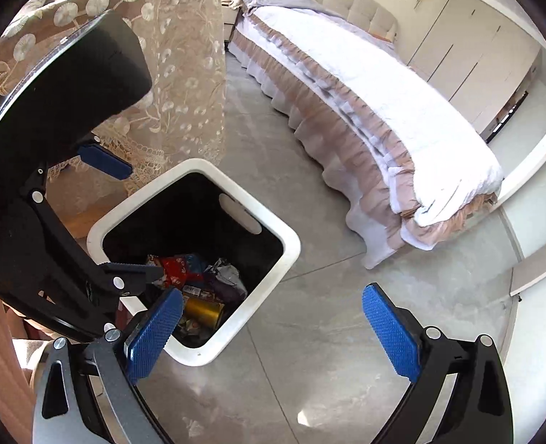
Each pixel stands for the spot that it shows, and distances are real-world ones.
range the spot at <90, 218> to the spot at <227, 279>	333 millimeters.
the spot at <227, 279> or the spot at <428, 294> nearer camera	The spot at <227, 279>.
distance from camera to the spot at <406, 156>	425 millimeters.
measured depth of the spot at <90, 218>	357 millimeters.
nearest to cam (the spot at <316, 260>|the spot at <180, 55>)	The spot at <180, 55>.
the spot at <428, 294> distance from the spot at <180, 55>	1008 millimeters.
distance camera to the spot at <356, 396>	424 millimeters.
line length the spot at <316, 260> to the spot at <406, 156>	367 millimeters.
